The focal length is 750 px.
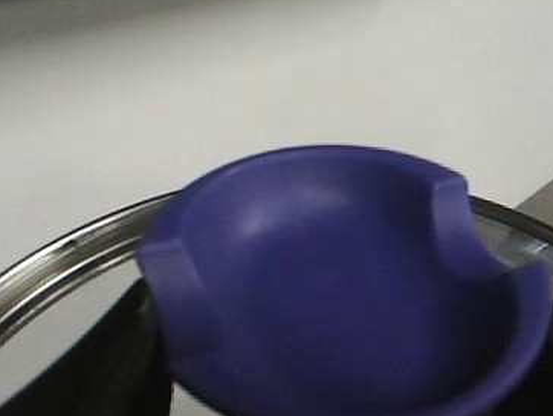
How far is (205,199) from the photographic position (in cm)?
12.3

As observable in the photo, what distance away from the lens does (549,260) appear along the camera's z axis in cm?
18.2

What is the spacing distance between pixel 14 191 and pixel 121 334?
0.23 metres

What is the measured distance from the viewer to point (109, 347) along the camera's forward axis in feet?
0.34

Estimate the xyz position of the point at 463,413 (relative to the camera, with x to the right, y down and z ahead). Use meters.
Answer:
(0.021, 0.023, 0.088)

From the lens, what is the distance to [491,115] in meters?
0.61

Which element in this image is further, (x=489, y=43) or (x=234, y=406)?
(x=489, y=43)

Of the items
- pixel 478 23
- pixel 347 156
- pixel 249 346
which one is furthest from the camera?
pixel 478 23

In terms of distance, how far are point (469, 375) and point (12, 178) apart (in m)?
0.26

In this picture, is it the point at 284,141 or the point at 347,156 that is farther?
the point at 284,141

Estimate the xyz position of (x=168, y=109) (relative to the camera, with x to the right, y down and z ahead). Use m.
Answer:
(-0.052, -0.048, 0.367)

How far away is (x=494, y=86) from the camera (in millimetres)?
597

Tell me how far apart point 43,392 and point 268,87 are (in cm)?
33.4

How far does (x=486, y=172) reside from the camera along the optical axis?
0.63 m

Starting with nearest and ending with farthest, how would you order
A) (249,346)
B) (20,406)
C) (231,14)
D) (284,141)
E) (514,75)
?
(20,406) → (249,346) → (231,14) → (284,141) → (514,75)

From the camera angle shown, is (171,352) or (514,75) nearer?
(171,352)

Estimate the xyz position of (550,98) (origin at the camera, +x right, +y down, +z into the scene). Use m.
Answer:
(0.257, -0.101, 0.684)

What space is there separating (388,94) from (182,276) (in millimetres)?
404

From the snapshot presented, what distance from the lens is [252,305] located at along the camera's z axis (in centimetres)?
11.5

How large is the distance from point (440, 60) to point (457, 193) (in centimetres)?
42.8

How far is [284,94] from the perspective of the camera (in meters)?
0.42

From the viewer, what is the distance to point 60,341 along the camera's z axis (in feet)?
0.31
